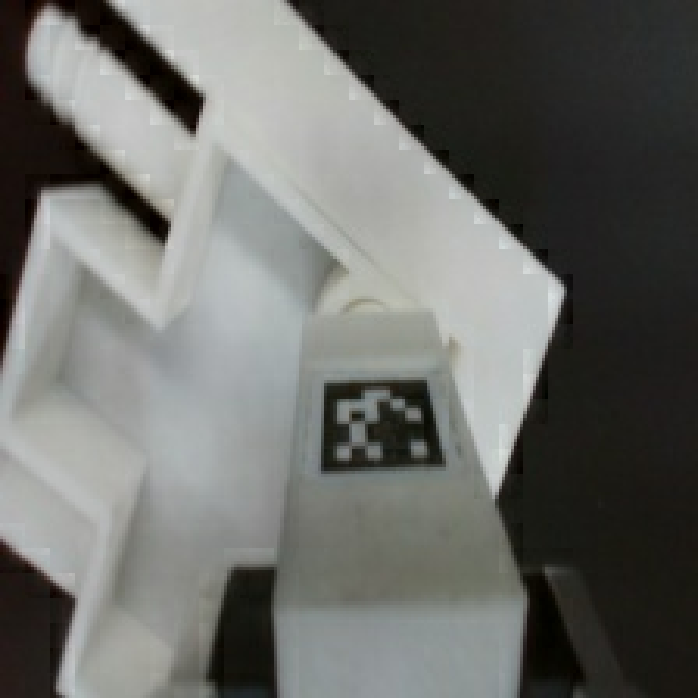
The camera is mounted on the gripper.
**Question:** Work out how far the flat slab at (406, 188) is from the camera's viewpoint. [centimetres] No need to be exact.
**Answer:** 12 centimetres.

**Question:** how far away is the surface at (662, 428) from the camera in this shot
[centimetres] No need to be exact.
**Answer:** 16 centimetres.

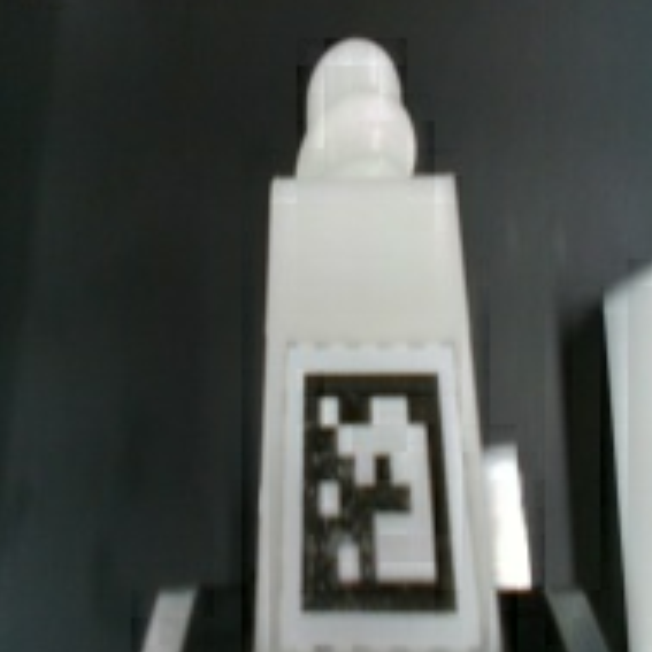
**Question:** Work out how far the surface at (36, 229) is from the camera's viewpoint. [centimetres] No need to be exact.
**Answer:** 19 centimetres.

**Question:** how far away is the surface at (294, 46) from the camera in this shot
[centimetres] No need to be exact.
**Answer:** 20 centimetres.

